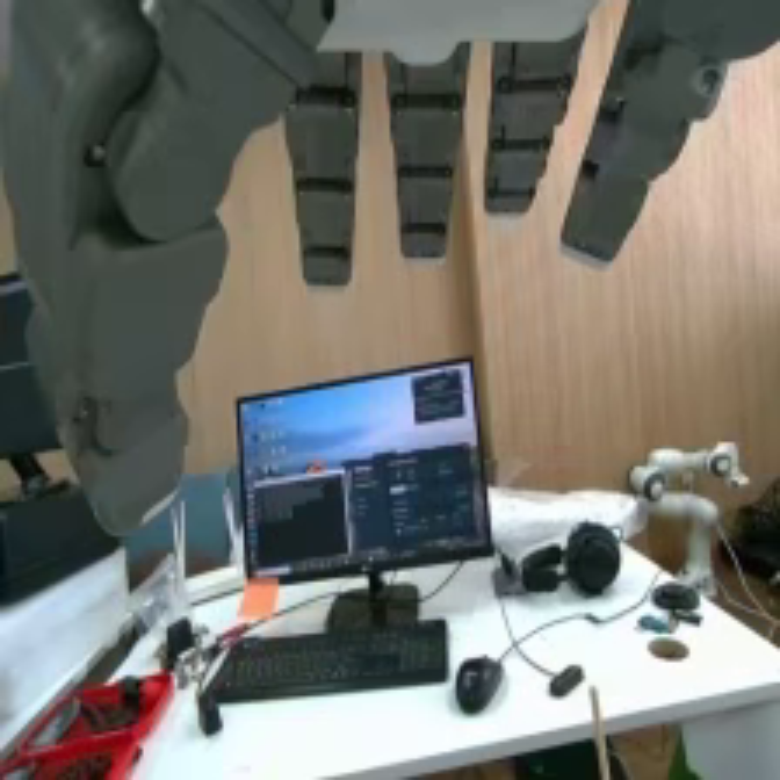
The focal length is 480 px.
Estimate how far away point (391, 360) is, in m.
2.782
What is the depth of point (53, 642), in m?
1.001
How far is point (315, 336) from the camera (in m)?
2.768
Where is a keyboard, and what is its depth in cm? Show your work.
Position in the image: (395, 656)
Edge pixels: (215, 673), (448, 650)
Size in the image = √((448 - 215)² + (673 - 650)²) = 234 px
Actual size ≈ 43.5 cm
Depth = focal length × actual size / size in the image = 480 × 43.5 / 234 = 89.2 cm
